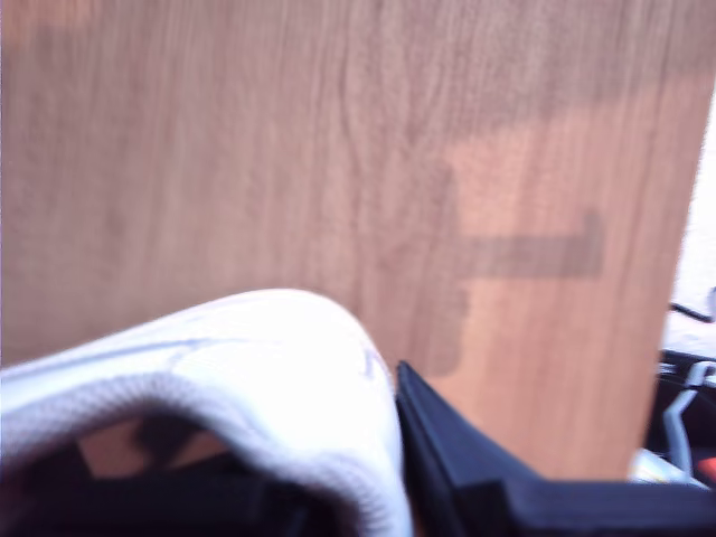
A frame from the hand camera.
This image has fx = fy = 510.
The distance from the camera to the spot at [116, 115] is 167 millimeters.
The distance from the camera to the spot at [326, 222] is 167 millimeters.
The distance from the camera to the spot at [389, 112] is 164 millimeters.
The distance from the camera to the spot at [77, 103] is 167 millimeters.
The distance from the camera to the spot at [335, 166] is 166 millimeters.
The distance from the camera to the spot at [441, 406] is 104 millimeters.
